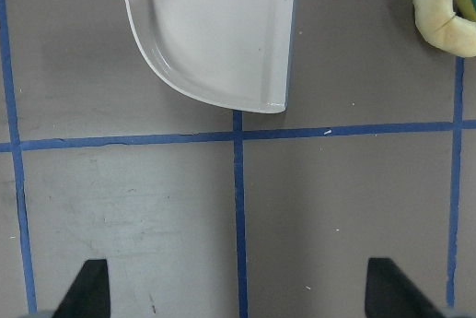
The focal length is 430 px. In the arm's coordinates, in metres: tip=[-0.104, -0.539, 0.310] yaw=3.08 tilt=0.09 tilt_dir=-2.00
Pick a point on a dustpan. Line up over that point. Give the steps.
Dustpan: pixel (209, 0)
Where the gripper would land: (215, 158)
Gap right in the image: about -0.005 m
Gap up in the image: about 0.163 m
Image right, in the arm's axes = (cos(yaw), sin(yaw)) = (cos(3.08), sin(3.08)) = (-0.998, 0.062)
Image up, in the arm's axes = (-sin(yaw), cos(yaw)) = (-0.062, -0.998)
Move = gap right * image right + gap up * image up = -0.005 * (-0.998, 0.062) + 0.163 * (-0.062, -0.998) = (-0.005, -0.163) m
Goal = tip + move = (-0.104, -0.539) + (-0.005, -0.163) = (-0.109, -0.702) m
Distance to move = sqrt((-0.005)^2 + (-0.163)^2) = 0.163 m
Lined up before the move (within 0.02 m)? 0.163 >= 0.02, so no
